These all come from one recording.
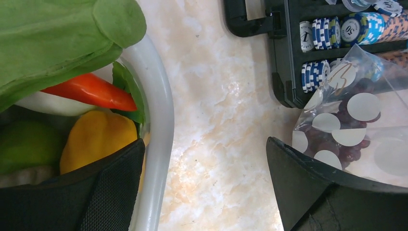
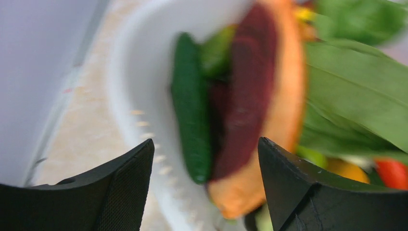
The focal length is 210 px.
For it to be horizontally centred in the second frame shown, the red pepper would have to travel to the left.
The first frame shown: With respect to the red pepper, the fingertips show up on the right side of the frame.
